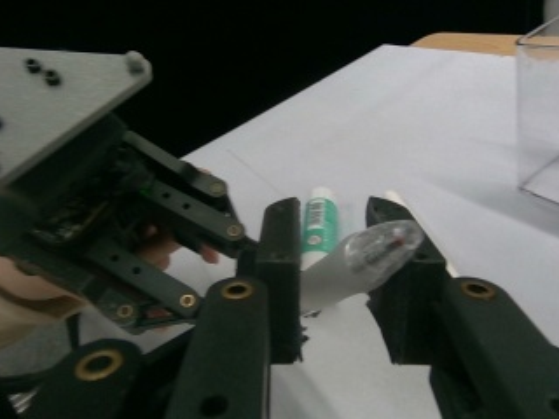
What's the range from the camera to point (x=339, y=390) (cm)? Answer in JSON.
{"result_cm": 19.2}
Which one is less deep in the scene, the green-and-white tube located at (x=317, y=224) or point (x=423, y=144)? Answer in JSON.
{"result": "green-and-white tube located at (x=317, y=224)"}
Given point (x=116, y=227) and point (x=311, y=170), return the one closer to the camera. Answer in JSON.
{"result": "point (x=116, y=227)"}
Tell me: point (x=39, y=56) or point (x=554, y=255), which is nearer the camera? Answer in JSON.
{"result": "point (x=39, y=56)"}
